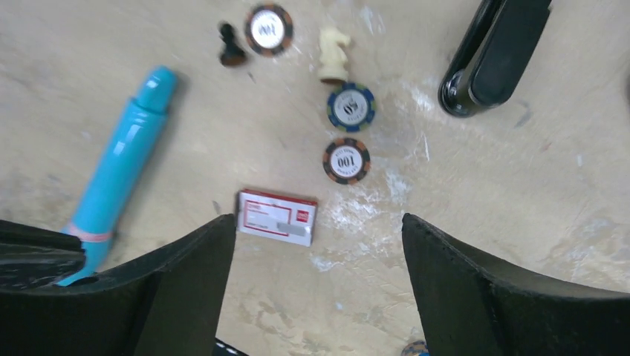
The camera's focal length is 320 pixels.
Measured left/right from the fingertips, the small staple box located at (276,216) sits 0.037 m to the left.
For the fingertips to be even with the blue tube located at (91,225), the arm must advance 0.089 m.
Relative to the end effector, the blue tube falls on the left.
